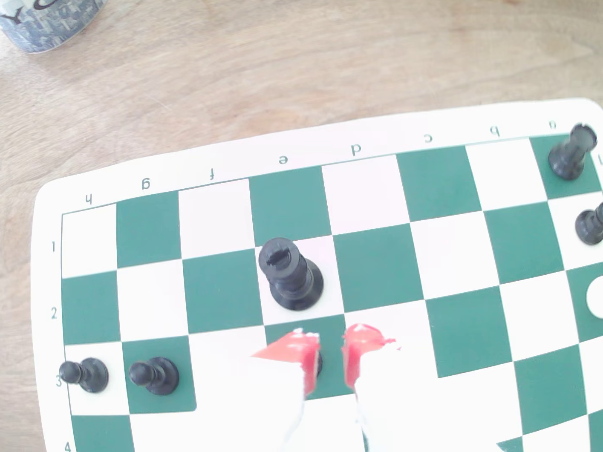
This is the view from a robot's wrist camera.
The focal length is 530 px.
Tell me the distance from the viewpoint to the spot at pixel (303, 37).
29.4 centimeters, roughly.
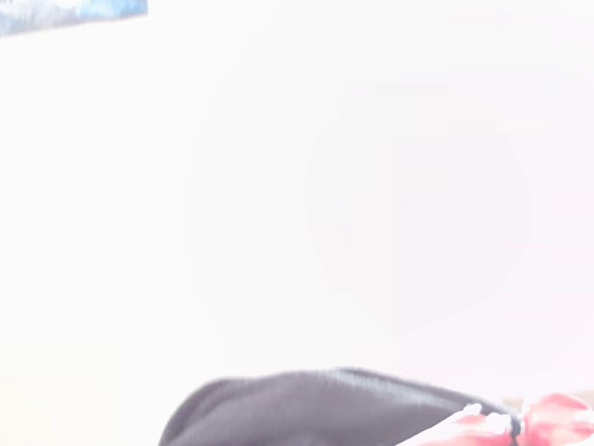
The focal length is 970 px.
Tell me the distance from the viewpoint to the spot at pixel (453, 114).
160.9 centimeters, roughly.
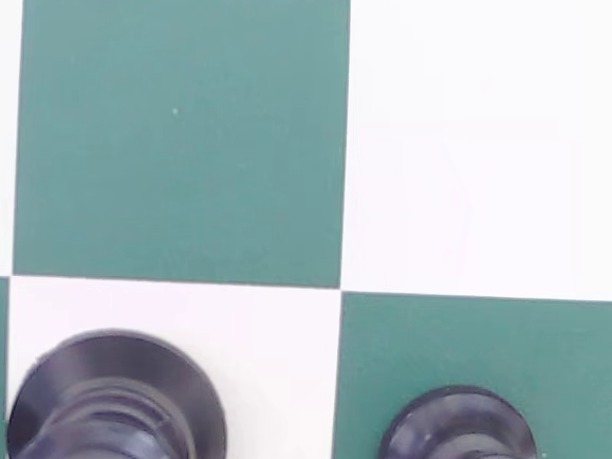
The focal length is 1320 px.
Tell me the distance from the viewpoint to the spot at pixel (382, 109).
14.9 centimeters, roughly.
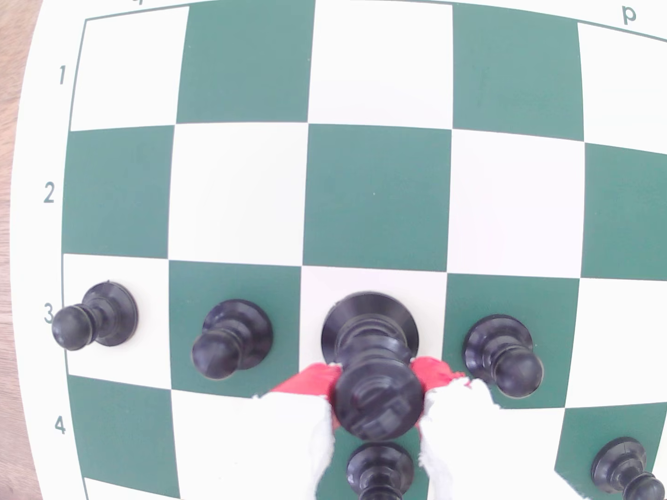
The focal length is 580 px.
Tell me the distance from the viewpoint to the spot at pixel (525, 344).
13.9 centimeters, roughly.
